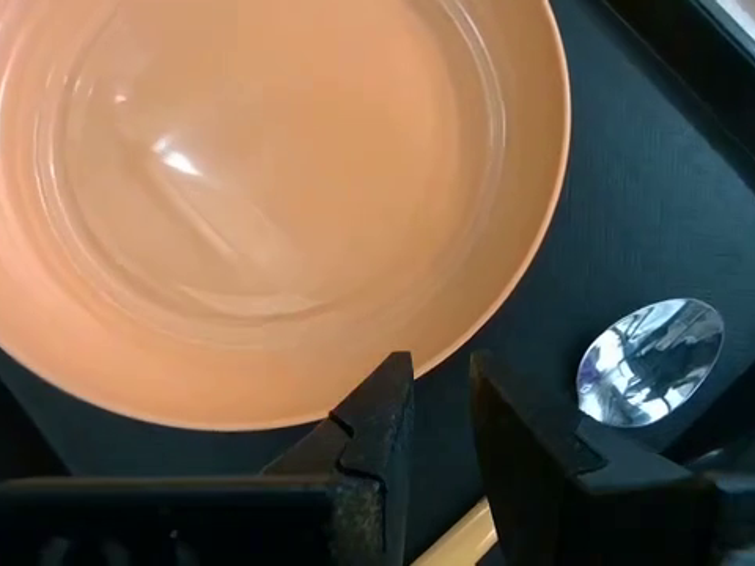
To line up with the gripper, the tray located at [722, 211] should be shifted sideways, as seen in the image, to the left.
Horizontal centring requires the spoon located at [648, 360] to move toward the left.
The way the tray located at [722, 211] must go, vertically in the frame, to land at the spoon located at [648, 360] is down.
